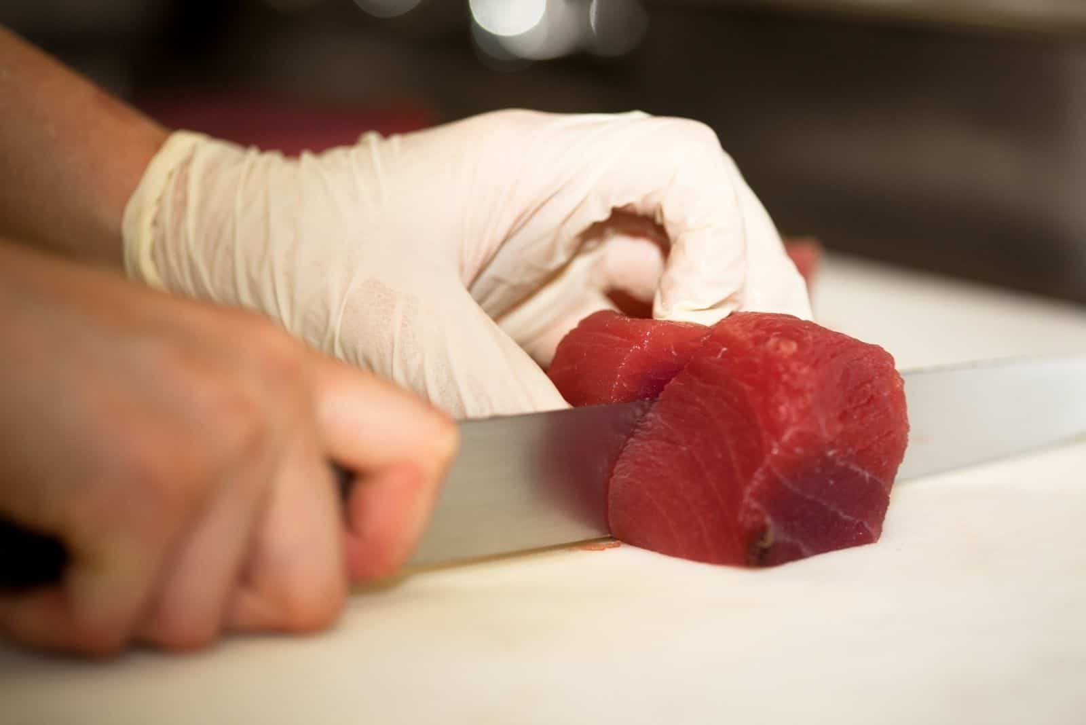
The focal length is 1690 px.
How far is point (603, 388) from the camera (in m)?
0.42
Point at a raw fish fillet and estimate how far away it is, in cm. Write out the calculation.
Position in the image: (743, 432)
Edges: (554, 380), (896, 471)
Size in the image = √((896 − 554)² + (471 − 380)²) = 354 px
Real size ≈ 8.4 cm
Distance from the camera = focal length × real size ÷ size in the image = 1690 × 8.4 ÷ 354 = 40.1 cm
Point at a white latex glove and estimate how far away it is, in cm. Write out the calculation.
Position in the image: (461, 241)
Edges: (129, 241), (776, 241)
Size in the image = 776 − 129 = 647 px
Real size ≈ 17.1 cm
Distance from the camera = focal length × real size ÷ size in the image = 1690 × 17.1 ÷ 647 = 44.7 cm
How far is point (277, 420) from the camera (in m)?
0.34
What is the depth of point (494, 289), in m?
0.48
